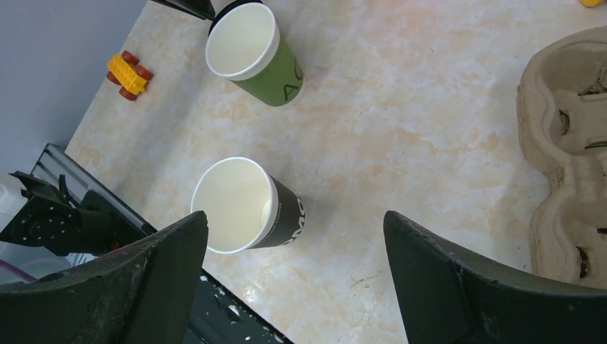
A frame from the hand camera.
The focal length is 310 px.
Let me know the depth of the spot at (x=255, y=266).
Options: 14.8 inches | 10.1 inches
14.8 inches
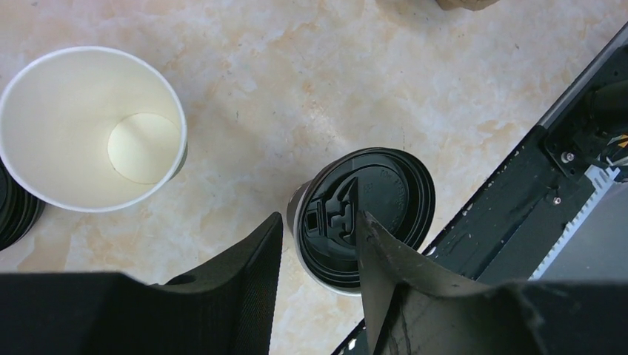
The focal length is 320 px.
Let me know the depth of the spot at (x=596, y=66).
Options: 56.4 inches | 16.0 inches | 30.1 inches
16.0 inches
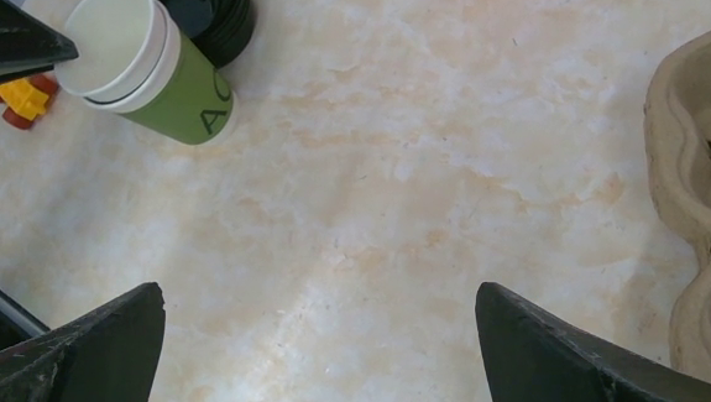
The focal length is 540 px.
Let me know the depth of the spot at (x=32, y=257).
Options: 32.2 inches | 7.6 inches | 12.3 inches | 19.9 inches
19.9 inches
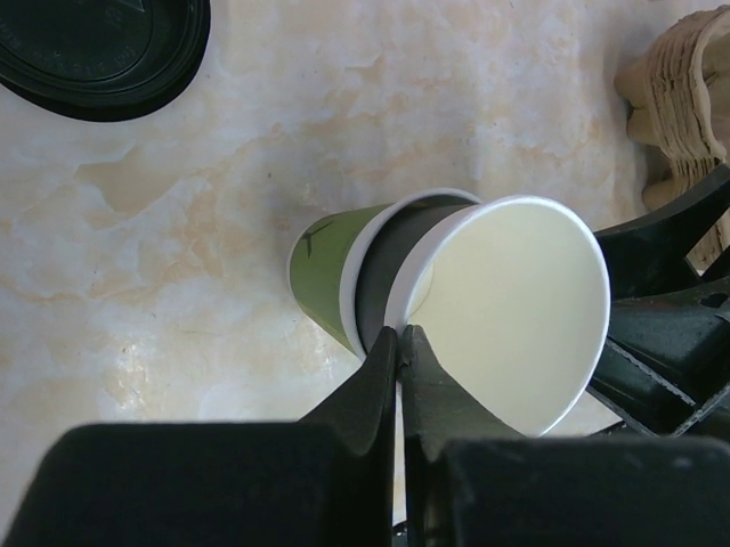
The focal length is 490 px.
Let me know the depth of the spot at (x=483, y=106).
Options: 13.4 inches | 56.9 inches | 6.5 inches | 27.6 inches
13.4 inches
